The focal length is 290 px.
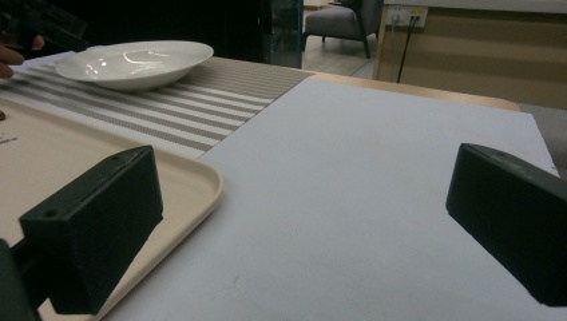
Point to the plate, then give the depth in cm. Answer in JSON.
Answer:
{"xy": [134, 63], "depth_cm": 48.1}

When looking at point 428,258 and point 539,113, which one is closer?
point 428,258

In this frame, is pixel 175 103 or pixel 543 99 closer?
pixel 175 103

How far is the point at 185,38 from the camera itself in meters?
1.31

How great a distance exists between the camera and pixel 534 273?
6.8 cm

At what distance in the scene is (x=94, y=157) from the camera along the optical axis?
26.1cm

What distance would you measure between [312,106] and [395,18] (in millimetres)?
1264

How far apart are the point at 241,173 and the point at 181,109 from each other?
160 mm

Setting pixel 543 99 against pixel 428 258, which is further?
pixel 543 99

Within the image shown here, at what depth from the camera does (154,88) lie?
16.11 inches

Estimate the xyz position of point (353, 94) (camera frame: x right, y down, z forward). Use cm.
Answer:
(9.5, -8.9, 39.2)

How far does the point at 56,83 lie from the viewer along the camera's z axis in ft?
1.44

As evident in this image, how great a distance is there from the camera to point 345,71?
2850 mm

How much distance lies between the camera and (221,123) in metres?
0.32

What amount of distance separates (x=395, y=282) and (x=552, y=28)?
151.4cm

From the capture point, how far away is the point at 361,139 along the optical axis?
0.29 metres

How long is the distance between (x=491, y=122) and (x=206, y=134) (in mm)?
309

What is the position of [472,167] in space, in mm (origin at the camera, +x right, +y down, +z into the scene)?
(55, 2, 84)
